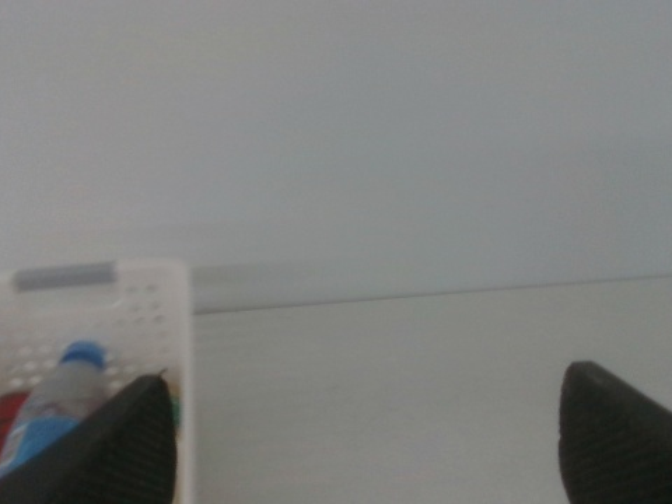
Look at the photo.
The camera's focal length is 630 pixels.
> The bottle at (x=69, y=396): how far in front of the fingers, along the direction the hand points, in inches?
11.6 inches.
> From the wrist camera, does the bottle at (x=69, y=396) show up left or right of the gripper?
Left.
